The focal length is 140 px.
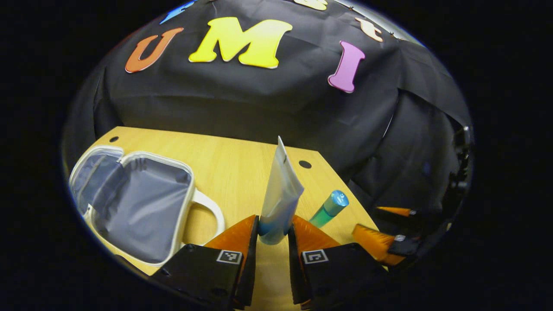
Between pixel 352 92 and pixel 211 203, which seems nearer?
pixel 211 203

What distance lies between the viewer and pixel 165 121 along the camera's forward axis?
1.346 feet

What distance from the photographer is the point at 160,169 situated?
0.241m

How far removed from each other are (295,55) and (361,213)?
2.046 ft

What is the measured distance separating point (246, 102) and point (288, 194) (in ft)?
1.468

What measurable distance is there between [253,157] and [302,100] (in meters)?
0.297

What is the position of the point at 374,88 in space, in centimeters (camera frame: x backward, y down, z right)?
(-45.2, -37.7, 48.0)

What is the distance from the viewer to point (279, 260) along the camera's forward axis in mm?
177

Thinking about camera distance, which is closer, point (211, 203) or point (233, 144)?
point (211, 203)

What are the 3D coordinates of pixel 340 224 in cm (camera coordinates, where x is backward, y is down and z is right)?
(-27.3, 18.9, 15.9)

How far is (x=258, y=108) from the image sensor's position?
1.521 ft

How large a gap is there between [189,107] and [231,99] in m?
0.167

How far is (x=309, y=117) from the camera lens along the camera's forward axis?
52.0 centimetres

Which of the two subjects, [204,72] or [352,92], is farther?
[352,92]

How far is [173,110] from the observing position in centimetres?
39.3

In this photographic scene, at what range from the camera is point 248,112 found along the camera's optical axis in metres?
0.469

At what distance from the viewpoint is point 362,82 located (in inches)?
17.19

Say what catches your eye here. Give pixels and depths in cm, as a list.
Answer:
- counter (224, 160): 39.7 cm
- tube (281, 196): 9.0 cm
